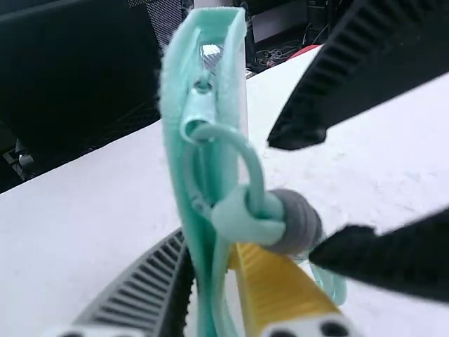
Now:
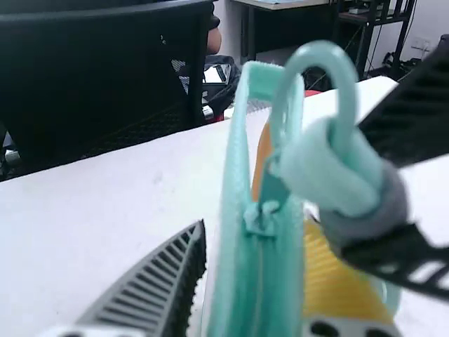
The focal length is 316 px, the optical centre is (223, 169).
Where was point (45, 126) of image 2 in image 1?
[49, 125]
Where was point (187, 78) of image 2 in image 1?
hidden
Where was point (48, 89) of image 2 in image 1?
[43, 88]
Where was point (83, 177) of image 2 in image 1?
[91, 170]
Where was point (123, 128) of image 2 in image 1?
[126, 115]
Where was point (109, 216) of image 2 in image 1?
[122, 204]
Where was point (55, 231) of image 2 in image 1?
[73, 226]
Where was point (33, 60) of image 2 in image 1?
[22, 61]
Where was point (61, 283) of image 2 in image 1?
[86, 275]
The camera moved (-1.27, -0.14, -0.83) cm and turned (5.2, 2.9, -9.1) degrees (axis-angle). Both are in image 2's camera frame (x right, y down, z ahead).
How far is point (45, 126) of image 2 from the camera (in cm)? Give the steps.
Match in image 1: (49, 125)
Lens distortion: small
With the camera's turn undone = (49, 125) rotated by (-5.2, -2.9, 9.1) degrees = (37, 124)
Disparity in x = 37 - 45 = -8 px, too small to triangulate
Depth by eye ≈ 70.7 cm
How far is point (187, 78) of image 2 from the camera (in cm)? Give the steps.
Match in image 1: hidden, so can't triangulate
Depth by eye ≈ 83.6 cm
